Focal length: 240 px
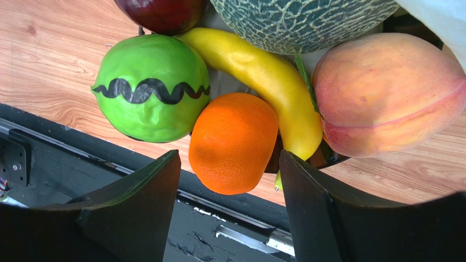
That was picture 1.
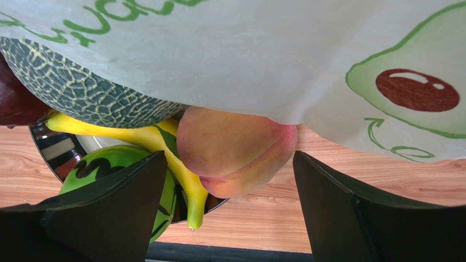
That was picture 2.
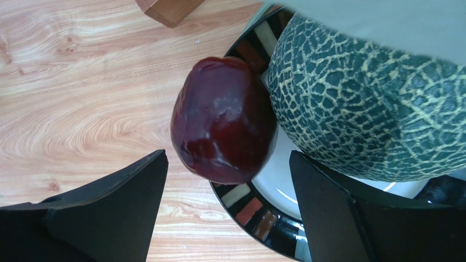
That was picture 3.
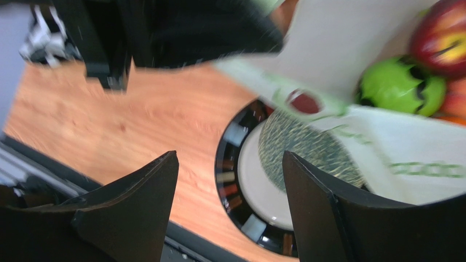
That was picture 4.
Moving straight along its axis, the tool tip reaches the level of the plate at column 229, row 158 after 10.7 centimetres.
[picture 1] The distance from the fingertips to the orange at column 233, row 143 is 1.2 centimetres.
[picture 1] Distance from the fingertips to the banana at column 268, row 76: 6.6 centimetres.
